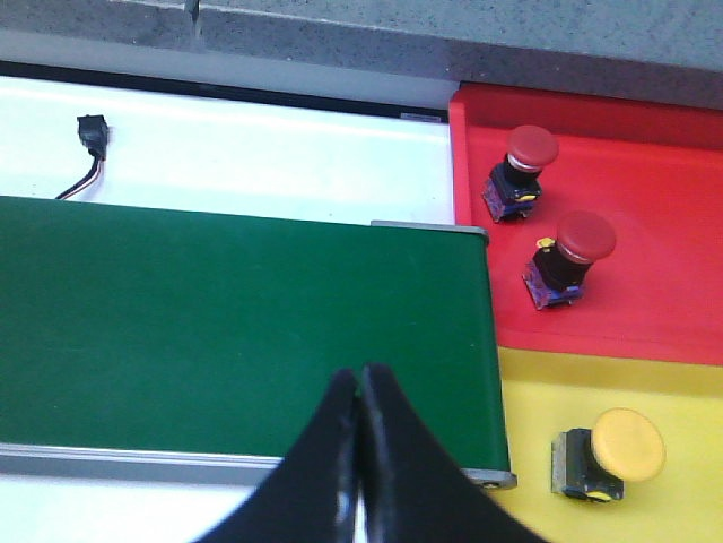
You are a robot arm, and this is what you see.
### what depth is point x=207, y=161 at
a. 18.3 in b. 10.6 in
a.

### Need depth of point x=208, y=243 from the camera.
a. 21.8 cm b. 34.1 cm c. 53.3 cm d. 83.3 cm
b.

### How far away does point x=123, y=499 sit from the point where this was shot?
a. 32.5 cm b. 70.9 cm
a.

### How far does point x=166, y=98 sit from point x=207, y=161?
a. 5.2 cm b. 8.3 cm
b.

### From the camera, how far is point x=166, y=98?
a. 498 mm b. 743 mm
a.

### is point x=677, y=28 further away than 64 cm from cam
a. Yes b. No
b.

